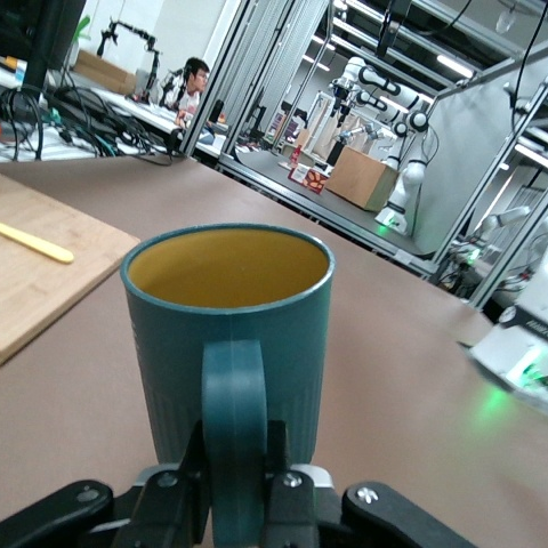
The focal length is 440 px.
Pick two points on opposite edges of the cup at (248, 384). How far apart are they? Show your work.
Actual size ≈ 6.5 cm
Edges: (143, 384), (321, 384)
Size in pixels = 321 − 143 = 178 px
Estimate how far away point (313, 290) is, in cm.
14.2
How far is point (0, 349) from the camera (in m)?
0.31
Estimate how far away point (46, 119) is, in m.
0.96
